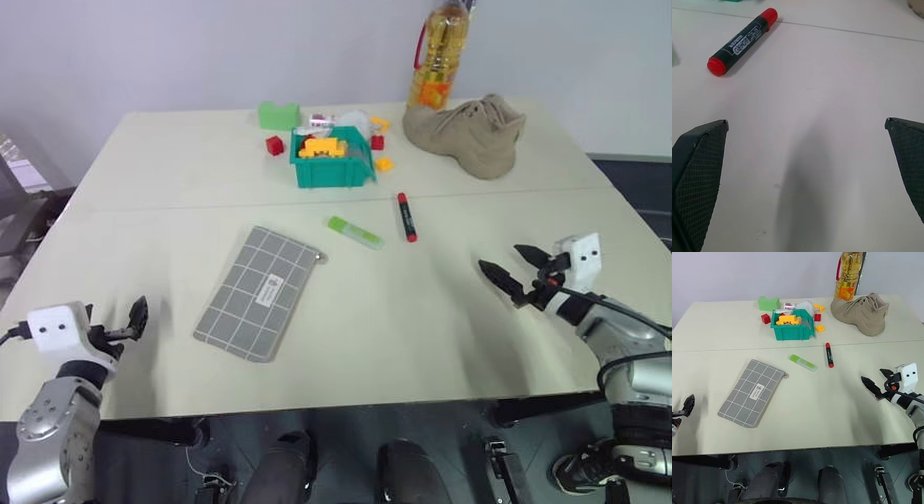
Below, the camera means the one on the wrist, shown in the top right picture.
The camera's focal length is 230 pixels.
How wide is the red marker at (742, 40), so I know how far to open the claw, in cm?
1.9 centimeters
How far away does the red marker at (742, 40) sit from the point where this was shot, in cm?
23.7 centimeters
